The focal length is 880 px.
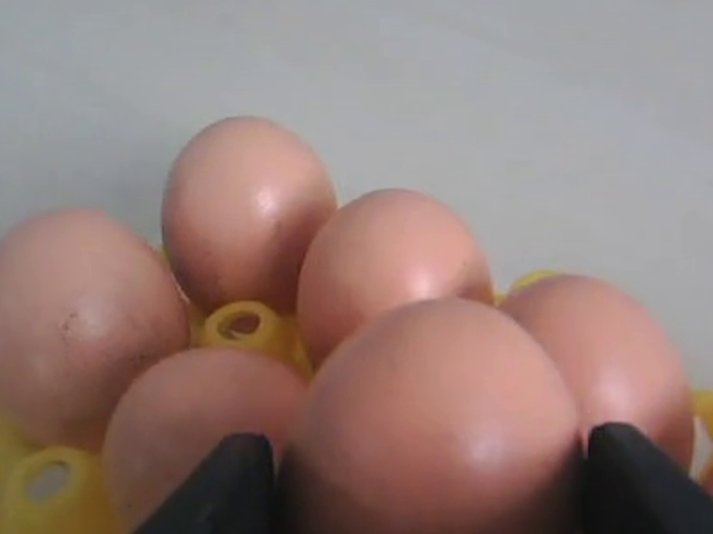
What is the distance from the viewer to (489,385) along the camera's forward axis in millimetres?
105

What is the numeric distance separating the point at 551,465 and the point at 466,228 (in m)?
0.08

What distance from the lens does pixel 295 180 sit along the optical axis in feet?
0.66

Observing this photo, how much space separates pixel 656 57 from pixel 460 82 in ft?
0.24

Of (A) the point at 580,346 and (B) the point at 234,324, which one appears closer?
(A) the point at 580,346

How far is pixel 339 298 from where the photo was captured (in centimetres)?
17.1

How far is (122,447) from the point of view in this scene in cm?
15.2

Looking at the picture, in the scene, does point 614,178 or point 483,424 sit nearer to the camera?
point 483,424

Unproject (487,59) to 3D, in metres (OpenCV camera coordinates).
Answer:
(0.050, -0.080, 0.332)

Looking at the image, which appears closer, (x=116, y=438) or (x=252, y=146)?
(x=116, y=438)

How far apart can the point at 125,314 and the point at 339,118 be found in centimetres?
15.9

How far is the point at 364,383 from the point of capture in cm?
10.8

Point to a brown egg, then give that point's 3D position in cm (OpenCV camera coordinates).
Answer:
[435,374], at (1.0, 1.3, 10.6)

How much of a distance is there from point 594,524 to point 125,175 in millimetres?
244

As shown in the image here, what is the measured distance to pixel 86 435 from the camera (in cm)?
18.1

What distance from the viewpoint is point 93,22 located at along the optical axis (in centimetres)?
39.9

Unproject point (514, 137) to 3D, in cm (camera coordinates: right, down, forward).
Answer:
(5.4, -4.4, 29.8)

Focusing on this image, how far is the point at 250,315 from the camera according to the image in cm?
19.4
